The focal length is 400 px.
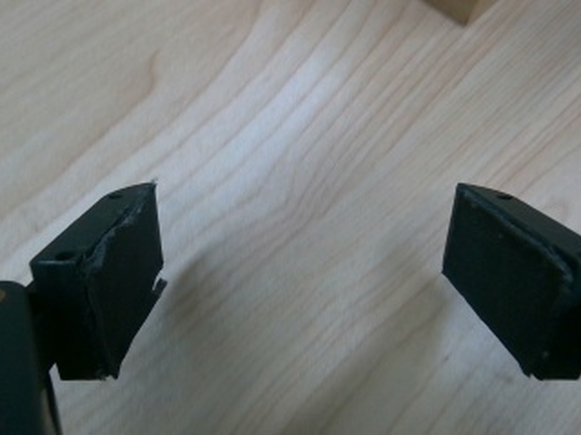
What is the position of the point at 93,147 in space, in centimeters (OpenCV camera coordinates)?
(-6.4, -2.3, 12.4)

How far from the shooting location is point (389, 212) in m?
0.12

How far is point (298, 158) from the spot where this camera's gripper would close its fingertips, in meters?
0.02

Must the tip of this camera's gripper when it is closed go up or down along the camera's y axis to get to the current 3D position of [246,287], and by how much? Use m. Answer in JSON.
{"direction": "down", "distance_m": 0.024}

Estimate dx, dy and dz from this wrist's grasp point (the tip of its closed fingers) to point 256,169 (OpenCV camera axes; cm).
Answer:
(-1.1, -1.0, 1.4)

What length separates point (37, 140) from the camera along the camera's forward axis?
0.12m

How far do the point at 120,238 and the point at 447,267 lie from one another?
0.08 metres

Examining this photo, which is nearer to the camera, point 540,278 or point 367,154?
point 540,278

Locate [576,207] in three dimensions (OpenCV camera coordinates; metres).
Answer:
(0.084, -0.003, 0.118)

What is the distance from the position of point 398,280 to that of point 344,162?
39mm

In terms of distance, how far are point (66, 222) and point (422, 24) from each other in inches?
5.48

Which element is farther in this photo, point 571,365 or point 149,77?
point 149,77

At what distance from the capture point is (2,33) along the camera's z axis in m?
0.14

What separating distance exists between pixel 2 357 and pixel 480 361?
102mm

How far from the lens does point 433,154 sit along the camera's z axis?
0.12 meters

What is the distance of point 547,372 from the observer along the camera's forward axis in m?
0.06

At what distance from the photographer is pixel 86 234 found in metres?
0.07

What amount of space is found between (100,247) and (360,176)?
78 millimetres

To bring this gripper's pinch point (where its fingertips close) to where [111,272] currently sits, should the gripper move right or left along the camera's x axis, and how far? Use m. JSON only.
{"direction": "left", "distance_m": 0.033}

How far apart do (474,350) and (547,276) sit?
0.05m

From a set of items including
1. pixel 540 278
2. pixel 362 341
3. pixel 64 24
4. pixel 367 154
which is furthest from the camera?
pixel 64 24

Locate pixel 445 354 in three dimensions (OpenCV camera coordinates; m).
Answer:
(0.040, 0.035, 0.102)

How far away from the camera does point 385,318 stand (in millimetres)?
105

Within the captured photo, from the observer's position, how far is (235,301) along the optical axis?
0.11m

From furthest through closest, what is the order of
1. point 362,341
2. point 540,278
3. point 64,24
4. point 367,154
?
point 64,24, point 367,154, point 362,341, point 540,278

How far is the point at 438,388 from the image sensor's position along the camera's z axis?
9.9 centimetres
